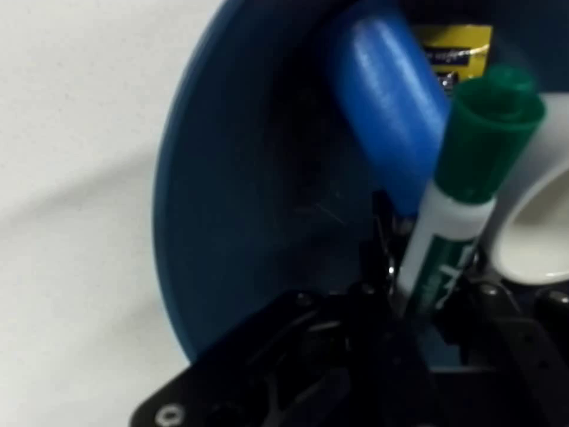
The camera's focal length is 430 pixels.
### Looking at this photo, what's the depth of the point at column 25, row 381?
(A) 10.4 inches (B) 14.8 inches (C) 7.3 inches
C

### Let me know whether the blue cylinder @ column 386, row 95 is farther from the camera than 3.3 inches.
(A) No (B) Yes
B

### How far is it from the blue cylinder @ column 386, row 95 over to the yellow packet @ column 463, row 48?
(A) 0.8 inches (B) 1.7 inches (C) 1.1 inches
B

